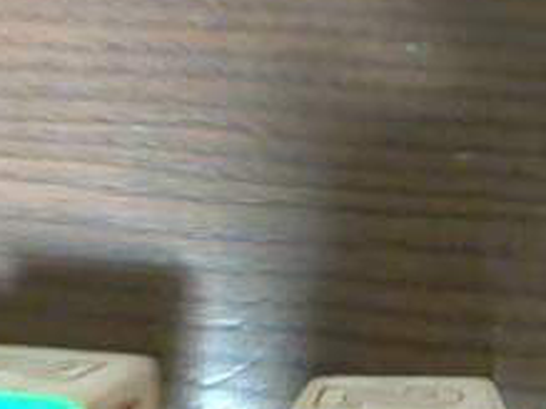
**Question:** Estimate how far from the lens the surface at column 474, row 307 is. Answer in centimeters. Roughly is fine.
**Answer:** ~12 cm

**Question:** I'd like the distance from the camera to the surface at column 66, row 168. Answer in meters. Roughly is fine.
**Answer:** ~0.13 m

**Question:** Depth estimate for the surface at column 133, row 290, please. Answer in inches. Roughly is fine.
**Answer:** ~5 in

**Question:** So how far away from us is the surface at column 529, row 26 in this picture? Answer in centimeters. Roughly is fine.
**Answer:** ~12 cm

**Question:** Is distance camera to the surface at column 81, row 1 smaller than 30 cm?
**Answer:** yes

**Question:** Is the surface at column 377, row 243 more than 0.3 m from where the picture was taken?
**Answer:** no

